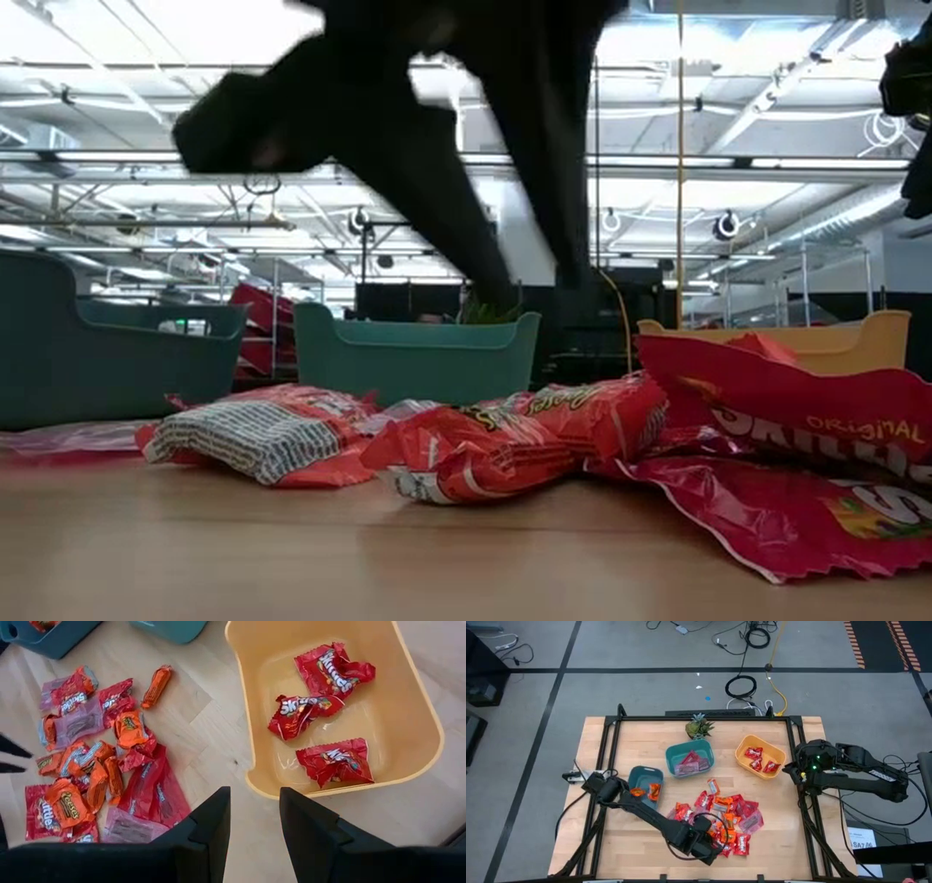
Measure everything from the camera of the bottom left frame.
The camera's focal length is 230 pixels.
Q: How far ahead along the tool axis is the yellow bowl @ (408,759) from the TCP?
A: Around 0.083 m.
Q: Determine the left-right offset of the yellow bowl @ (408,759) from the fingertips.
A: Right 0.133 m.
